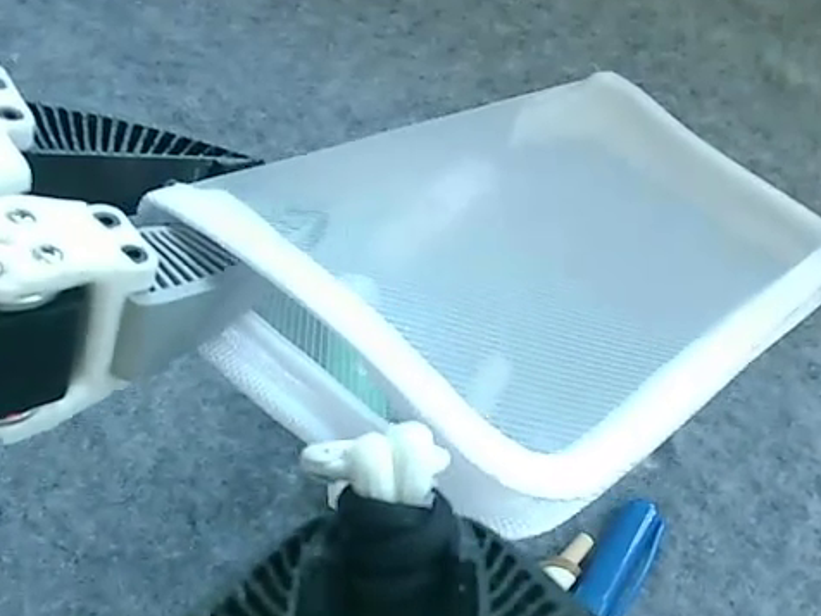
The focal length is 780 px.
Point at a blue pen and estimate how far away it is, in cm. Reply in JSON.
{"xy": [616, 554], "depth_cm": 23.8}
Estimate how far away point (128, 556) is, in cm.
24.8
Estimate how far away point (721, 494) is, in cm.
25.5
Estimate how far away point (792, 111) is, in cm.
34.5
